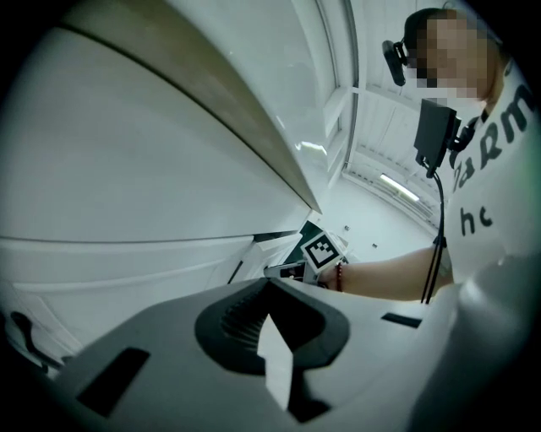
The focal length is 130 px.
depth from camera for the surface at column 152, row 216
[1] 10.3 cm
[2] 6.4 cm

2

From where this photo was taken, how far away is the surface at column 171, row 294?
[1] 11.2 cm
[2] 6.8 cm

1

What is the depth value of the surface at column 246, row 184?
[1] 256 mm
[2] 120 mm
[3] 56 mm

2

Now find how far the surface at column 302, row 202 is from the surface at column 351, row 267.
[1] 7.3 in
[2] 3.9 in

1

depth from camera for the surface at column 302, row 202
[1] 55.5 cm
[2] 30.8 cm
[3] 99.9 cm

2

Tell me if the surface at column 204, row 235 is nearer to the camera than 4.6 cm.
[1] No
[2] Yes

1

